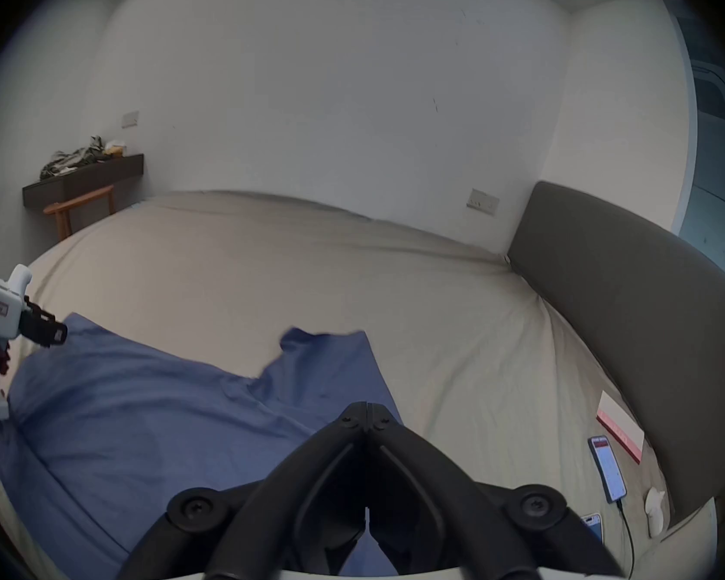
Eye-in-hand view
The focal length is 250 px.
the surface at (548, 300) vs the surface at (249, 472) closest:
the surface at (249, 472)
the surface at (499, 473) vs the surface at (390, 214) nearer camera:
the surface at (499, 473)
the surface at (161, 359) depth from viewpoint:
28.6 cm
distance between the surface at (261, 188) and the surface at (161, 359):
108.8 cm
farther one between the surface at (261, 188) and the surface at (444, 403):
the surface at (261, 188)
